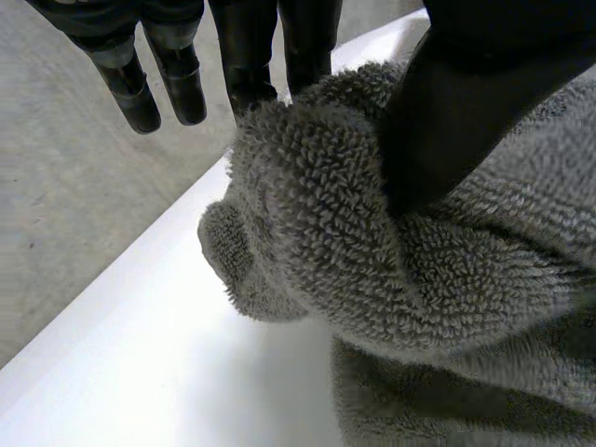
How far off is pixel (211, 77) from whoever took this picture in inches? Leave out the unit.
28.9
I wonder if pixel (290, 406) is further away from the camera than pixel (100, 182).
no
Estimate, in the real 3D scene, the distance from pixel (182, 383) to pixel (175, 386). Answer in inches. Leave out the unit.
0.2
Between pixel (100, 182) and pixel (290, 406), what's the distance in inches? Leave out the unit.
20.9
Need depth of pixel (182, 383) from the camera. Answer in inches. Leave out the unit.
11.0
Let me know the depth of pixel (62, 101). Answer in inches. Leave out the unit.
22.0
